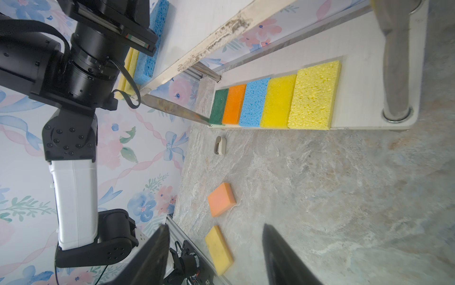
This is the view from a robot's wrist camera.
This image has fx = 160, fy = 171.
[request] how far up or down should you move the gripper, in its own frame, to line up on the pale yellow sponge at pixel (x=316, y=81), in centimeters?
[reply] It's 4.6 centimeters up.
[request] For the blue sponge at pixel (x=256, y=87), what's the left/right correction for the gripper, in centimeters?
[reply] 11.7 centimeters to the right, roughly.
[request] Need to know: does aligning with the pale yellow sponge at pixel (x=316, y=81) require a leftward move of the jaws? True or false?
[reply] False.
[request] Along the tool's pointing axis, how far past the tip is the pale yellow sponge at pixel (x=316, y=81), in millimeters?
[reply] 270 millimeters ahead.
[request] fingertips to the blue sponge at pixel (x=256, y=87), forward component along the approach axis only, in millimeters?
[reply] Estimated 390 millimeters.
